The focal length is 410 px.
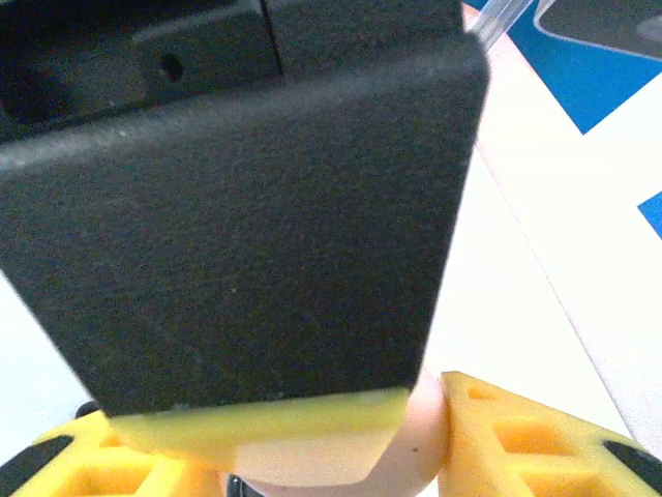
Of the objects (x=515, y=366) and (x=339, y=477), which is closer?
(x=339, y=477)

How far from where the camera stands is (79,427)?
0.217 feet

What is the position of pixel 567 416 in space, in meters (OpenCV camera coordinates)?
(0.041, 0.029, 0.070)

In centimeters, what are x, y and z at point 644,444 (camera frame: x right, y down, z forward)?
(36.2, 22.5, 46.2)

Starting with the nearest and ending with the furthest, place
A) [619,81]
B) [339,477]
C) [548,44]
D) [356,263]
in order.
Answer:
[356,263]
[339,477]
[619,81]
[548,44]

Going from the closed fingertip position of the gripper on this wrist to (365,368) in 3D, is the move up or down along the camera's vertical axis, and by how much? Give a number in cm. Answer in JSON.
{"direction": "up", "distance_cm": 1.9}

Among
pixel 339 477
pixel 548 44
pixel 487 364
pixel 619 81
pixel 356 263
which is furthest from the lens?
pixel 548 44

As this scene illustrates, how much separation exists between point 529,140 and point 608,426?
1.340ft

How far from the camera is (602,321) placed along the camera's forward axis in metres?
0.51

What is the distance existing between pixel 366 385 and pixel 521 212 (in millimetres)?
650

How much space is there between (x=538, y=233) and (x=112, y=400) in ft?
2.12

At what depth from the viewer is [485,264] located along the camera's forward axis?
50.2 centimetres

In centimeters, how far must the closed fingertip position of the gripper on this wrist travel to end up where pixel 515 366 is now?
39.5

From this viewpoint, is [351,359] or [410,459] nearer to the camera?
[351,359]

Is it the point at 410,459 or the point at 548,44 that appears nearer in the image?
the point at 410,459

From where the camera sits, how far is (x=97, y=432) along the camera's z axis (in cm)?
6.5

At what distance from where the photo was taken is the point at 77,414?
8.86 inches

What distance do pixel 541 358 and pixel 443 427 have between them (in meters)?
0.45

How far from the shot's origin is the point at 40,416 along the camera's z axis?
221 mm

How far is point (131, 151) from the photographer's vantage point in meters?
0.04

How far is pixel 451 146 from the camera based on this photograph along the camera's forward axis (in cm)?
3.6

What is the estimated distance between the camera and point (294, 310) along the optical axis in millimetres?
44

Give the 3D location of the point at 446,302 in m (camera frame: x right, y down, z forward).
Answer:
(0.124, 0.057, 0.428)

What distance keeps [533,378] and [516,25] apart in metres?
0.57

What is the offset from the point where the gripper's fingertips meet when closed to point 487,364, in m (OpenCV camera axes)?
(0.158, 0.083, 0.312)

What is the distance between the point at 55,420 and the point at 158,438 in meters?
0.23

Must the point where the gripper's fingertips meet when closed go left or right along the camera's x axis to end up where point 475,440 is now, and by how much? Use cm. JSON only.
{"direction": "right", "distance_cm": 2.1}
